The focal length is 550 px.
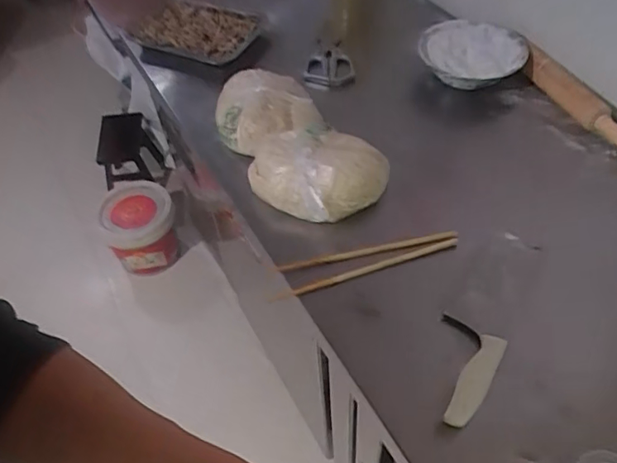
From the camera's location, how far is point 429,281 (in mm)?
691

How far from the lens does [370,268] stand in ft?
2.354

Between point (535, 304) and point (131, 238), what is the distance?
3.679ft

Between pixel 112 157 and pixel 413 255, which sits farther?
pixel 112 157

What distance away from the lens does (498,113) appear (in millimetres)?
952

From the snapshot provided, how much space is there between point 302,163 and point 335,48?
0.311 m

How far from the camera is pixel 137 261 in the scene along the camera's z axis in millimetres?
1572

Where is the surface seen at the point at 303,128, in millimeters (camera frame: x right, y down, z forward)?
(-8, -144, 771)

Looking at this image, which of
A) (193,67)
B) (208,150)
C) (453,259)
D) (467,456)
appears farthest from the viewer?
(193,67)

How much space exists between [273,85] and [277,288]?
1.030 ft

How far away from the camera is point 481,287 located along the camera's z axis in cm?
67.9

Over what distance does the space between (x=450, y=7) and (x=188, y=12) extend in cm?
47.6

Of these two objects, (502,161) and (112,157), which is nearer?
(502,161)

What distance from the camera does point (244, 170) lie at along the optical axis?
82.6 cm

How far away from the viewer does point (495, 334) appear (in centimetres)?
64.4

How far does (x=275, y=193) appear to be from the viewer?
0.753 m

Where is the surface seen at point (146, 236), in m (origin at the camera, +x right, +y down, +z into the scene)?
(-0.435, 0.012, 1.479)

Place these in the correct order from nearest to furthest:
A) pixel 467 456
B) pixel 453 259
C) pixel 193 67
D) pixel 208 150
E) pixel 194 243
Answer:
pixel 467 456 → pixel 453 259 → pixel 208 150 → pixel 193 67 → pixel 194 243

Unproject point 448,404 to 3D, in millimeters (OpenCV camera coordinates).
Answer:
(150, 185, 587)

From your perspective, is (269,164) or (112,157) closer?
(269,164)

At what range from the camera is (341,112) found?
3.055ft

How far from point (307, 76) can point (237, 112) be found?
0.163 m

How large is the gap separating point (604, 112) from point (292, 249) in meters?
0.562
